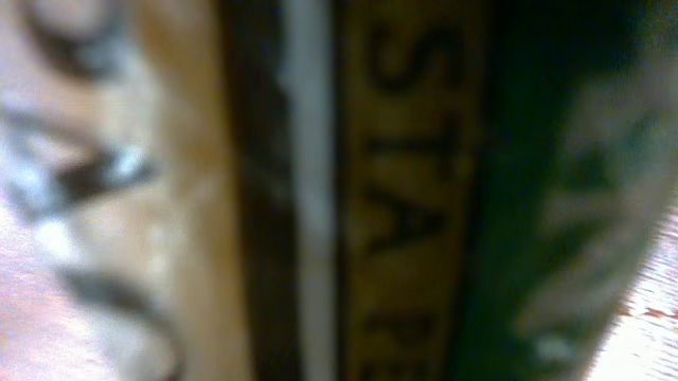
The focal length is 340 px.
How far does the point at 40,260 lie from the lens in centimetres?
13.8

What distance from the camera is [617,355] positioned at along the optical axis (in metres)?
0.100

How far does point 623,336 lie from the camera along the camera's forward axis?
3.79 inches

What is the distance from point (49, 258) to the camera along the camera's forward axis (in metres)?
0.137

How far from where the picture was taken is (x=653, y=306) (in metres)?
0.091

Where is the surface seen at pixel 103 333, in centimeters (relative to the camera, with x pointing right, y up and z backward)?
(-10.4, -6.5, -15.2)

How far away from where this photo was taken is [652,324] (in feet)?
0.304

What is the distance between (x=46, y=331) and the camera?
0.163 m

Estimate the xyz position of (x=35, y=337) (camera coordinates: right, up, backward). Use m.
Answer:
(-0.147, -0.072, -0.167)

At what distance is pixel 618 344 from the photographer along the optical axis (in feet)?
0.321

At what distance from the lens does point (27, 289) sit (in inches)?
5.90

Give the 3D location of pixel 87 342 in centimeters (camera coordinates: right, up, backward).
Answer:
(-11.6, -7.1, -15.9)
